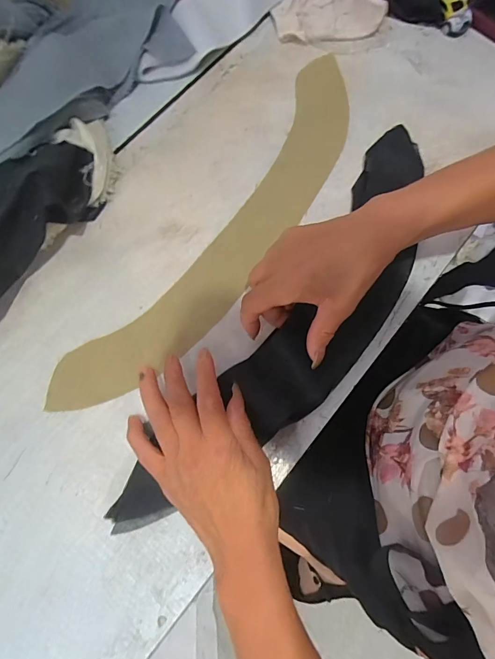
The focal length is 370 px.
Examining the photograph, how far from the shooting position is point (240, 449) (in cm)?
26.1

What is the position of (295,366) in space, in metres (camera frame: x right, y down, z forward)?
(0.041, 0.031, 0.313)

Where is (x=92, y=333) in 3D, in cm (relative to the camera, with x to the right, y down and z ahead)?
(-14.3, 0.4, 34.1)

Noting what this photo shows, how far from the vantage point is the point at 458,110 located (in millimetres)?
410

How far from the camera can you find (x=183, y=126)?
1.320ft

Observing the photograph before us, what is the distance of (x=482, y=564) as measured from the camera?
0.703ft

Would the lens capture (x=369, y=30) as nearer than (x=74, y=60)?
No

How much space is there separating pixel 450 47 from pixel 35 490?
629mm

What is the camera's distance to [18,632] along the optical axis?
283mm

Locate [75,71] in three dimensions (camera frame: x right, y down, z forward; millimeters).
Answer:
(-166, -250, 357)

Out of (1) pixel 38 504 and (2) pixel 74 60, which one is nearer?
(1) pixel 38 504

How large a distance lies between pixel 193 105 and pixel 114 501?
1.323 feet

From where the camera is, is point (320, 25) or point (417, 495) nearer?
point (417, 495)

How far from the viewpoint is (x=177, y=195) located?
15.00 inches

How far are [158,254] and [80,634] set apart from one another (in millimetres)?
319

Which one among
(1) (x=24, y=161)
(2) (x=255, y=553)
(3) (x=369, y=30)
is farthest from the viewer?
(3) (x=369, y=30)

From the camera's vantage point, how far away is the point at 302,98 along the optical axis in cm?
41.0

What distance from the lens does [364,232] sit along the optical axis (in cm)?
25.3

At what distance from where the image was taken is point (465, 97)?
41.3cm

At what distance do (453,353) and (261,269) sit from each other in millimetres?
243

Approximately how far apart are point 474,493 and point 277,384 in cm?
15.3

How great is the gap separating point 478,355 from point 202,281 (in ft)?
0.950

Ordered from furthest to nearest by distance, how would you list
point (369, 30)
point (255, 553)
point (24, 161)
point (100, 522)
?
point (369, 30) → point (24, 161) → point (100, 522) → point (255, 553)
